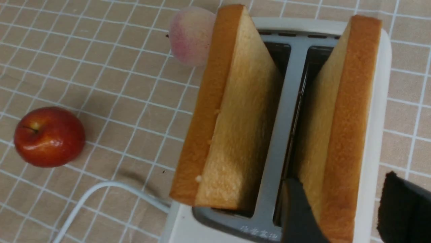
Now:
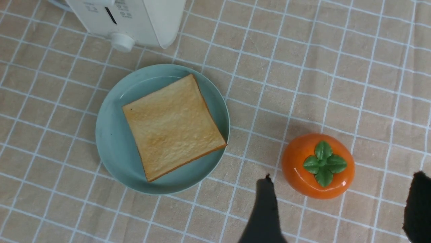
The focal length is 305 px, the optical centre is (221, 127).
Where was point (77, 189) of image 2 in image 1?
out of view
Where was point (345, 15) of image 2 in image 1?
out of view
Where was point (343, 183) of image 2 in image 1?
out of view
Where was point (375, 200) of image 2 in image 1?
out of view
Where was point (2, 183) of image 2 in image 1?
out of view
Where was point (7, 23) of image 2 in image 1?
[100, 228]
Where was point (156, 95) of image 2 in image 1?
out of view
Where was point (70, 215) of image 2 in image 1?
out of view
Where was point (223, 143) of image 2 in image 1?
out of view
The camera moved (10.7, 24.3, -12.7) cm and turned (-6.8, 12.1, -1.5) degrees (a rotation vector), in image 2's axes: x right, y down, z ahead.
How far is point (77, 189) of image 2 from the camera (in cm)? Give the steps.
Same point in image 1: out of view, so can't triangulate
Depth by eye ~ 42.3 cm
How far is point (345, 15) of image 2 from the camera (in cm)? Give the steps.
Same point in image 1: out of view, so can't triangulate
Depth by eye ~ 47.4 cm
